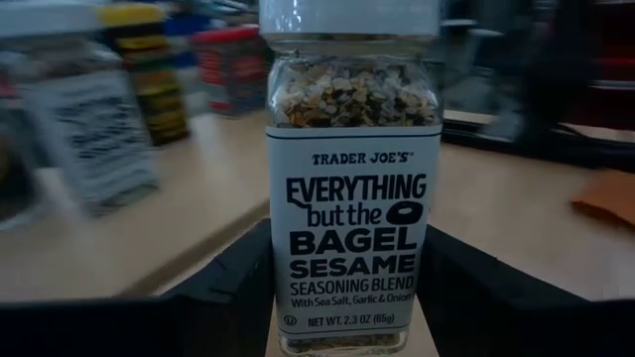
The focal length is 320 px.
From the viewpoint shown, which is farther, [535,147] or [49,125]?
[535,147]

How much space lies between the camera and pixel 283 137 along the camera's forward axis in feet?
0.232

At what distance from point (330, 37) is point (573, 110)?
558mm

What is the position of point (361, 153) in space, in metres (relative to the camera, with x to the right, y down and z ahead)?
(0.009, -0.006, 0.073)

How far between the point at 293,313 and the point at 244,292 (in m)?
0.030

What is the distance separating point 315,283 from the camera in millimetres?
84

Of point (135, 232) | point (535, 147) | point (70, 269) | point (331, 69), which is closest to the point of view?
point (331, 69)

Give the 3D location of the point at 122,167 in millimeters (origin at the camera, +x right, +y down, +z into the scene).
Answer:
(-114, -8, 184)

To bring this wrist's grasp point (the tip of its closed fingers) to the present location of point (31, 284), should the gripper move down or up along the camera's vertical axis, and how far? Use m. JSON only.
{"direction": "down", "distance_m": 0.025}

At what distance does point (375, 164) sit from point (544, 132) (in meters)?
0.542

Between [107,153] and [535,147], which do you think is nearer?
[107,153]

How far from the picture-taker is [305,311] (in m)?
0.088

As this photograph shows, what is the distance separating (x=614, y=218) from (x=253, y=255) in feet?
1.485

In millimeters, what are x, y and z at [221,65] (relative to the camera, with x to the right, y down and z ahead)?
(-92, -109, 302)

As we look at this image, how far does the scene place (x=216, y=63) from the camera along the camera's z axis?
0.302 meters

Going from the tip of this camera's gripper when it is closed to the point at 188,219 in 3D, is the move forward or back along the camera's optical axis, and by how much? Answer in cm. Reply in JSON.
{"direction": "forward", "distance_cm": 6.4}

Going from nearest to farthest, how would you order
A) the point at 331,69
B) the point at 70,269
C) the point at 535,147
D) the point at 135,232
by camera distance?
1. the point at 331,69
2. the point at 70,269
3. the point at 135,232
4. the point at 535,147

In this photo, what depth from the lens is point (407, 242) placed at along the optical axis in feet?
0.272

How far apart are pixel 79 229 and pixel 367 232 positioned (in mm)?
171

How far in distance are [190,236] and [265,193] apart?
0.049m

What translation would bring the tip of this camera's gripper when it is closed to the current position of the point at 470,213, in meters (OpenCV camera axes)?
(0.177, 0.021, 0.288)

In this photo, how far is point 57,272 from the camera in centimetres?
14.4

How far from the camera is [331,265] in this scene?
8.3 cm

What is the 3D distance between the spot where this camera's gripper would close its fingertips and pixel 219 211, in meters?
0.093

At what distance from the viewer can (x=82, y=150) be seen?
0.169 m

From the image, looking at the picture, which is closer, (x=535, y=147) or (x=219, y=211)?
(x=219, y=211)

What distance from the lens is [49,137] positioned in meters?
0.165
